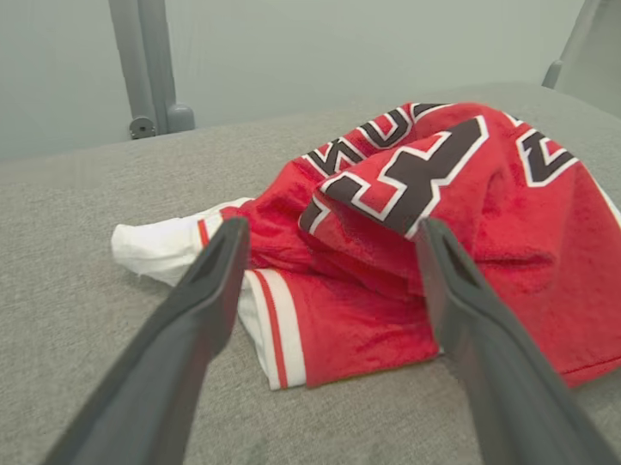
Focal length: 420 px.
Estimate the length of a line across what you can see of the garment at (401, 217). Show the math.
Real size ≈ 12.9 cm
Edges: (400, 107), (403, 365)
Size in pixels = √((403 - 400)² + (365 - 107)²) = 258 px
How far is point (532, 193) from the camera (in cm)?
16.9
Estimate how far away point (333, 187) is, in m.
0.177
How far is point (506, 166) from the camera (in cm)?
16.9
